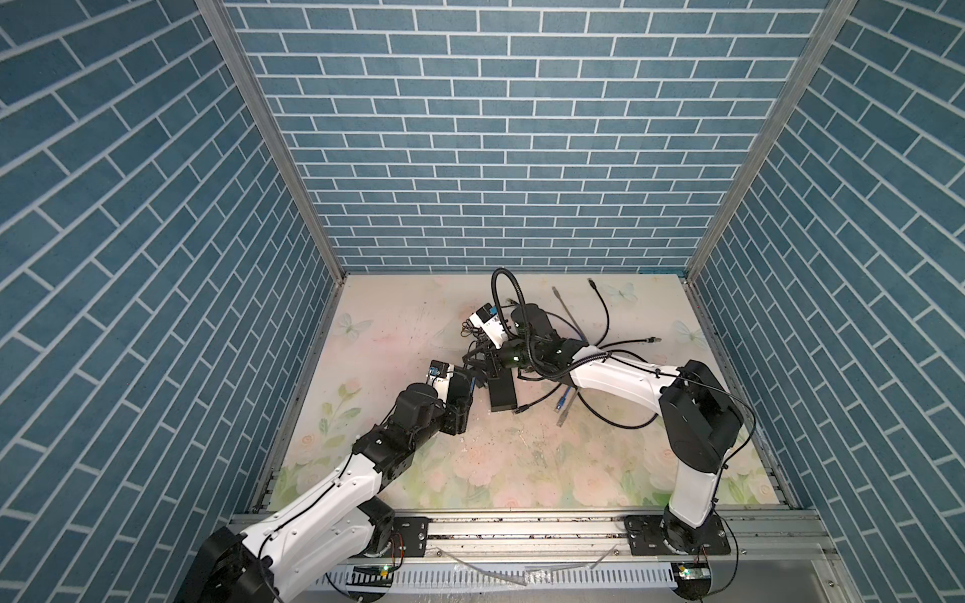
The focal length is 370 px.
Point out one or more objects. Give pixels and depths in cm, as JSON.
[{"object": "aluminium front rail", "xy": [424, 538], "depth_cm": 74.5}]
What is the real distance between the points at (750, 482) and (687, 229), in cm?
70.9
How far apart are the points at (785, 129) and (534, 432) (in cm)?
93.8
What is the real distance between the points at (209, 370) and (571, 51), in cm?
97.6
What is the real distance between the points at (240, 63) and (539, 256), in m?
0.883
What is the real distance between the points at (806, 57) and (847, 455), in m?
0.814
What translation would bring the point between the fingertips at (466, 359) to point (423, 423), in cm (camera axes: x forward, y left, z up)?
-18.5, 5.8, -8.7
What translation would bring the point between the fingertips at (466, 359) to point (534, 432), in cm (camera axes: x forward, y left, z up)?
6.1, -15.9, -18.8
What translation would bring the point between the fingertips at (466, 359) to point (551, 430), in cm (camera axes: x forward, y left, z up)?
6.7, -20.0, -18.5
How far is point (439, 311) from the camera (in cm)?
113.6
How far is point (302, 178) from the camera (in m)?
1.006
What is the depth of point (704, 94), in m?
0.854
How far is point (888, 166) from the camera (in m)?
0.633
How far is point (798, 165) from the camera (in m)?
0.836
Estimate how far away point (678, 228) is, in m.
1.141
